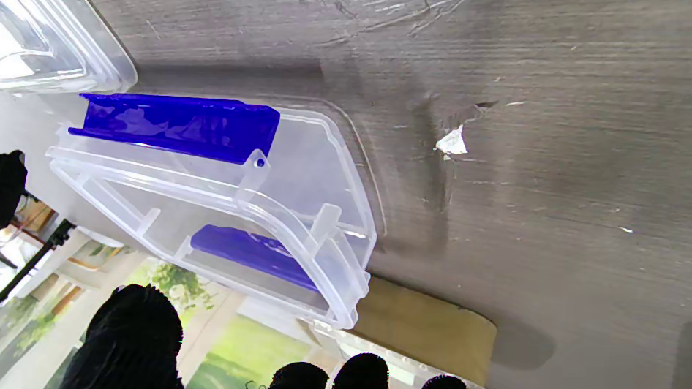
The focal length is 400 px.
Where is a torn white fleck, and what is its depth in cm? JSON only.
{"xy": [449, 143], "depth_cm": 17.0}
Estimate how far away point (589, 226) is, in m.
0.170
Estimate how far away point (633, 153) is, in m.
0.132
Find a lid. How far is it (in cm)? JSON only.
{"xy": [222, 178], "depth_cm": 17.1}
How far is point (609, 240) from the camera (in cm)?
17.2
